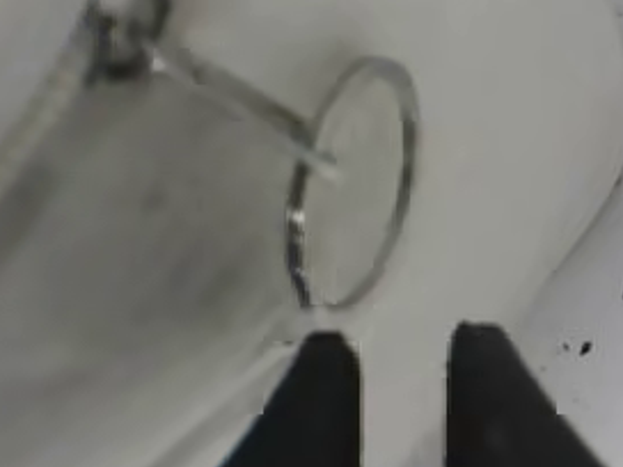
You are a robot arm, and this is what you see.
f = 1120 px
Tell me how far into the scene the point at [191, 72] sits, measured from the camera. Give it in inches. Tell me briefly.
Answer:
Relative to the camera, the point at [191, 72] sits at a depth of 4.1 inches.
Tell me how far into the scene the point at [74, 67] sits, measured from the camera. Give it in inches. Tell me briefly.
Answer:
Relative to the camera, the point at [74, 67] sits at a depth of 3.7 inches.
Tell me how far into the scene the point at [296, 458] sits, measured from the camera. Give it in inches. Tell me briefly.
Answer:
Relative to the camera, the point at [296, 458] sits at a depth of 3.6 inches.
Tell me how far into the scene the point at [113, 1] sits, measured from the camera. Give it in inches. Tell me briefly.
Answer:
Relative to the camera, the point at [113, 1] sits at a depth of 3.7 inches.
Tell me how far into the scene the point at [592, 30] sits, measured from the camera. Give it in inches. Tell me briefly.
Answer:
Relative to the camera, the point at [592, 30] sits at a depth of 6.9 inches.
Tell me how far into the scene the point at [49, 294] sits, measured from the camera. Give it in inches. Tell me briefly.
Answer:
Relative to the camera, the point at [49, 294] sits at a depth of 4.2 inches.
